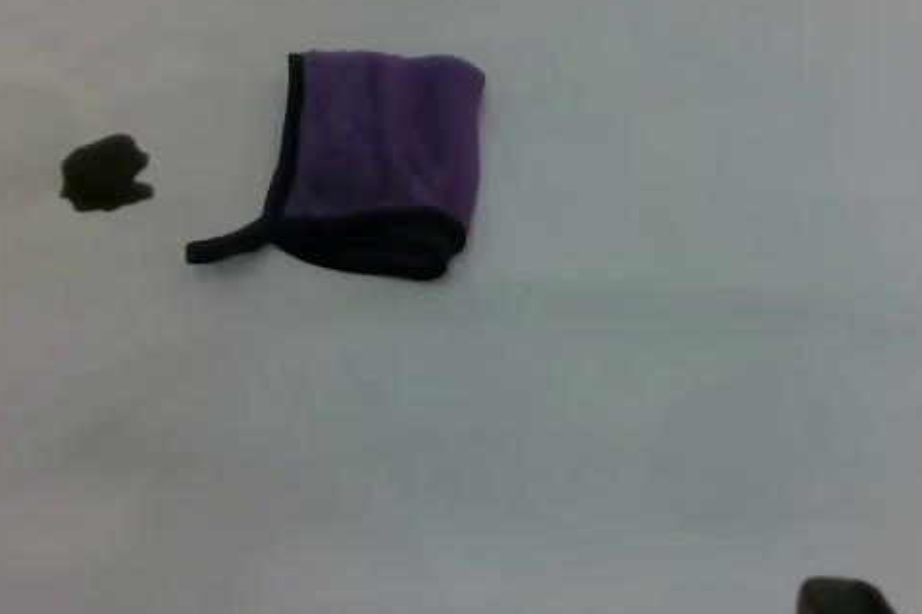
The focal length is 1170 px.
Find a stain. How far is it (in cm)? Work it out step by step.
Position in the image: (104, 174)
Opposite edges: (62, 179), (144, 169)
Span in the image = sqrt((144 - 62)**2 + (179 - 169)**2) = 83 px
Real span ~ 4.0 cm
Depth = focal length * real span / span in the image = 1170 * 4.0 / 83 = 56.4 cm
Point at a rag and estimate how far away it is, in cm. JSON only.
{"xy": [376, 162], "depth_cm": 56.0}
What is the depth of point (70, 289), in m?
0.554
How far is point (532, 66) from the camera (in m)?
0.620
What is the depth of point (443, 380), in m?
0.527
